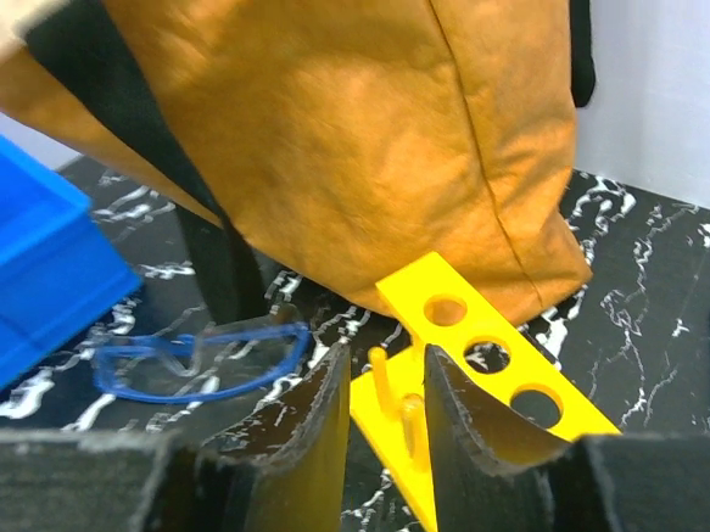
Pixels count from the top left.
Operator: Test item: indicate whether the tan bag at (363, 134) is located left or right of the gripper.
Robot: Left.
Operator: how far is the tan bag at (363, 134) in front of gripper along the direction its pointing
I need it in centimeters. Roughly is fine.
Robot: 14 cm.
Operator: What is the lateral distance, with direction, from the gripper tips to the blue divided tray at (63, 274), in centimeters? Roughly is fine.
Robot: Left by 23 cm.
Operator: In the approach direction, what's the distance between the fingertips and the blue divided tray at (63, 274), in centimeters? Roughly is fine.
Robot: 15 cm.
